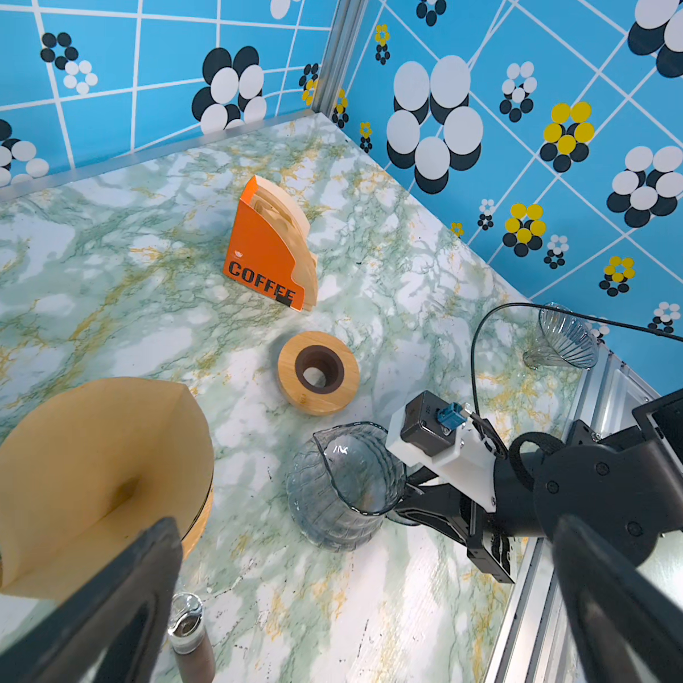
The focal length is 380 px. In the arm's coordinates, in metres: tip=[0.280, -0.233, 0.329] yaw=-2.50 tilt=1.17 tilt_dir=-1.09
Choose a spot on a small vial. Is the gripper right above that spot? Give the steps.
Small vial: at (188, 634)
Where the gripper would land: (225, 614)
Error right in the image ≈ -0.029 m
Error up in the image ≈ -0.014 m
Image right, in the arm's axes = (cos(yaw), sin(yaw)) = (cos(-2.50), sin(-2.50)) = (-0.801, -0.598)
Image up, in the arm's axes = (-sin(yaw), cos(yaw)) = (0.598, -0.801)
Move = error right × image right + error up × image up = -0.029 × (-0.801, -0.598) + (-0.014) × (0.598, -0.801) = (0.015, 0.029) m
Goal = tip + move = (0.280, -0.233) + (0.015, 0.029) = (0.295, -0.204) m
Length of the move = √(0.015² + 0.029²) = 0.033 m
Lined up (within 0.02 m)? 0.033 ≥ 0.02, so no
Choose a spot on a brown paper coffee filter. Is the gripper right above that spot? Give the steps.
Brown paper coffee filter: at (100, 465)
Where the gripper would land: (225, 614)
Error right in the image ≈ -0.098 m
Error up in the image ≈ 0.058 m
Image right, in the arm's axes = (cos(yaw), sin(yaw)) = (cos(-2.50), sin(-2.50)) = (-0.801, -0.598)
Image up, in the arm's axes = (-sin(yaw), cos(yaw)) = (0.598, -0.801)
Move = error right × image right + error up × image up = -0.098 × (-0.801, -0.598) + 0.058 × (0.598, -0.801) = (0.113, 0.012) m
Goal = tip + move = (0.280, -0.233) + (0.113, 0.012) = (0.393, -0.221) m
Length of the move = √(0.113² + 0.012²) = 0.114 m
Lined up (within 0.02 m)? 0.114 ≥ 0.02, so no
